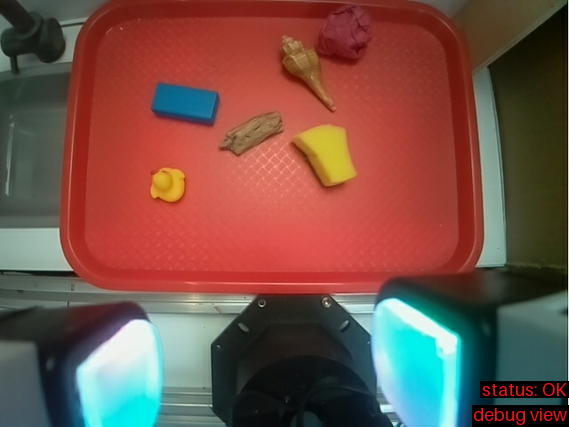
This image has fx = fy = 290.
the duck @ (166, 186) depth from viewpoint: 26 centimeters
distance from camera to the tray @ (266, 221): 28 centimeters
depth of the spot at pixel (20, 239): 28 centimeters
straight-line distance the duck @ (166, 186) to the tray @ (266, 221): 10 centimeters
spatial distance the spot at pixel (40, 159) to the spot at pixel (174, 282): 19 centimeters
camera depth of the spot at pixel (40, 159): 29 centimeters
